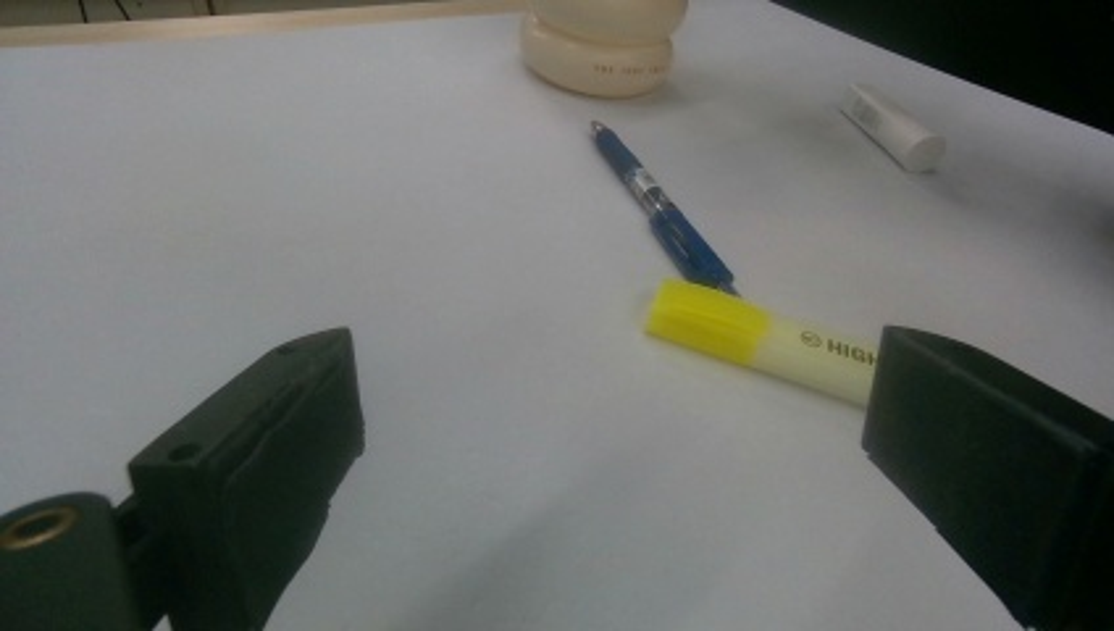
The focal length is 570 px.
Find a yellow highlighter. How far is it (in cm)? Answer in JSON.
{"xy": [702, 319], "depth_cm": 20.3}
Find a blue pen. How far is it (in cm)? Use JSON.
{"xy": [702, 269], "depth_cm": 23.5}
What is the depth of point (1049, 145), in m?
0.417
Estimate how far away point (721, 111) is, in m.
0.378
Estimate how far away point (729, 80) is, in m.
0.423
